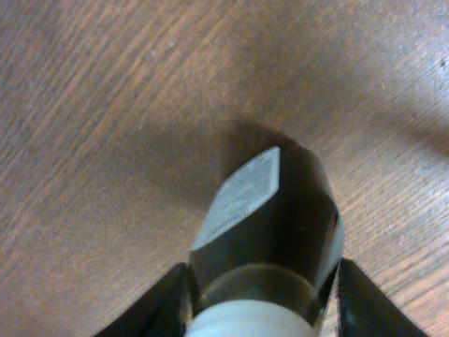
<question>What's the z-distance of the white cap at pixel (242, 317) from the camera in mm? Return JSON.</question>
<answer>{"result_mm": 59}</answer>
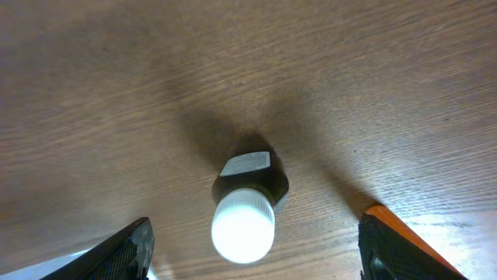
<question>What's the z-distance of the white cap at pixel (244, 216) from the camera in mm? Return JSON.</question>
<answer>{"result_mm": 116}</answer>
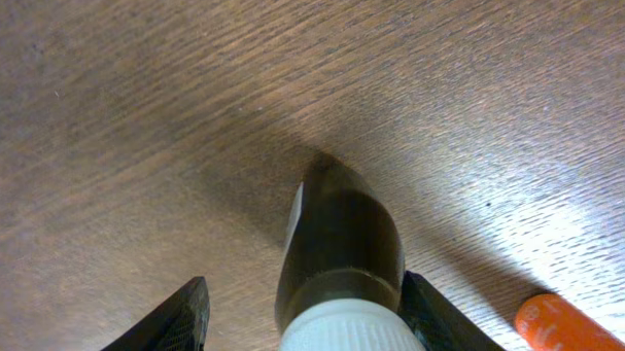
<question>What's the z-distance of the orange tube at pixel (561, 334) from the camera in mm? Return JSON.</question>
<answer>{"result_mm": 139}</answer>
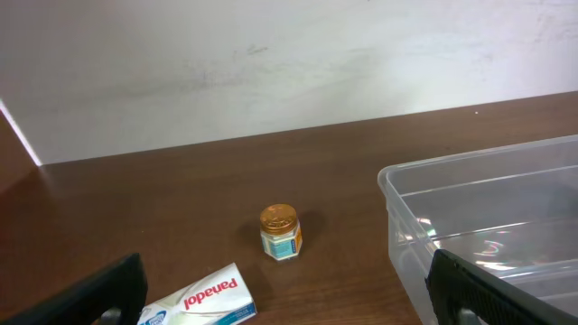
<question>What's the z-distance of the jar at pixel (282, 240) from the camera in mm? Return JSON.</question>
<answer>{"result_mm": 308}</answer>
